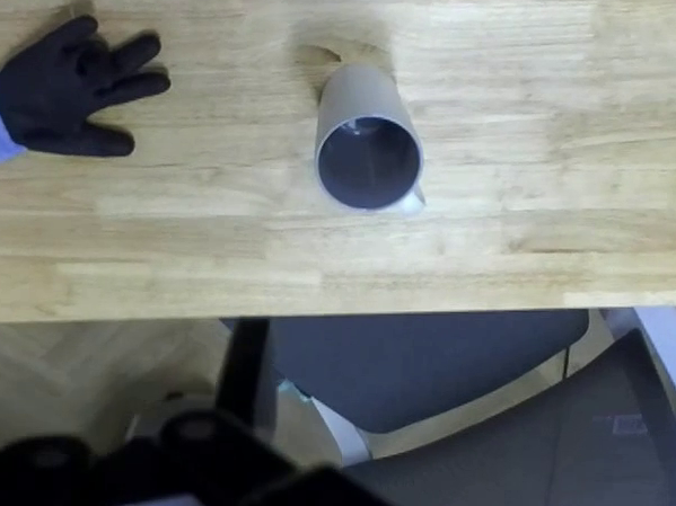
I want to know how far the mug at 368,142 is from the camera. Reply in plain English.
The camera is separated from the mug at 368,142 by 74.2 centimetres.
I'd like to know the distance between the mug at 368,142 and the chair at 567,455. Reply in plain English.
The direct distance between the mug at 368,142 and the chair at 567,455 works out to 58.9 centimetres.
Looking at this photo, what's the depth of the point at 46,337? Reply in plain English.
By my estimate, the point at 46,337 is 176.5 centimetres from the camera.
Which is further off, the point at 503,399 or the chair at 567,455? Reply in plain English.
Comparing the point at 503,399 with the chair at 567,455, the object at greater depth is the point at 503,399.
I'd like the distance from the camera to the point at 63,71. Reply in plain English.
Seen from the camera, the point at 63,71 lies at a depth of 69.9 centimetres.
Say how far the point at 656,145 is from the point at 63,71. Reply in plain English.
The straight-line distance between the point at 656,145 and the point at 63,71 is 53.9 centimetres.
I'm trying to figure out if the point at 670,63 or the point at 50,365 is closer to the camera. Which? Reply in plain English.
Measured from the camera, the closer of the point at 670,63 and the point at 50,365 is the point at 670,63.
